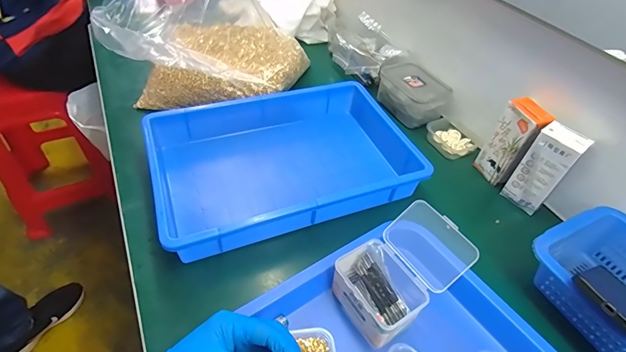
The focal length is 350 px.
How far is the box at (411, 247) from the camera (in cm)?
40.6
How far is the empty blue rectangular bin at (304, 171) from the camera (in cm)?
54.0
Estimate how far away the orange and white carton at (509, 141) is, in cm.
54.2
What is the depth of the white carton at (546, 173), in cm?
50.9
